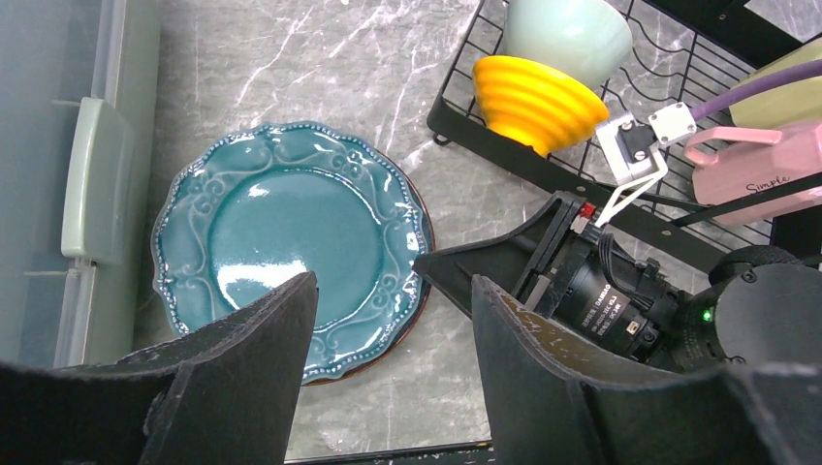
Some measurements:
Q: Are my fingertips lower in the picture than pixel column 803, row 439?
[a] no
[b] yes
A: [a] no
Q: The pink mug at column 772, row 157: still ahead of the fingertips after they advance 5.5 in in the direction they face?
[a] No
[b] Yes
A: [b] Yes
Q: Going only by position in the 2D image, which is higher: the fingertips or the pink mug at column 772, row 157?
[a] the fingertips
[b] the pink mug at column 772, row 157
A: [b] the pink mug at column 772, row 157
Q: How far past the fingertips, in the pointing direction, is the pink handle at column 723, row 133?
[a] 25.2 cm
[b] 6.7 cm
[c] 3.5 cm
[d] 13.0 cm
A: [a] 25.2 cm
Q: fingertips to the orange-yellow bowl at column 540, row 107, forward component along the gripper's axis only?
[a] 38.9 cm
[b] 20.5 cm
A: [b] 20.5 cm
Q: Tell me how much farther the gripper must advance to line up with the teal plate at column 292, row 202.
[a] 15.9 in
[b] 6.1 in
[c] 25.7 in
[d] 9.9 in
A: [b] 6.1 in
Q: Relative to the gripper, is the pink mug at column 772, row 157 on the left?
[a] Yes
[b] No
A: [b] No
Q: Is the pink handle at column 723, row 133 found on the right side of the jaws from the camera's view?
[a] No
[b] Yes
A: [b] Yes
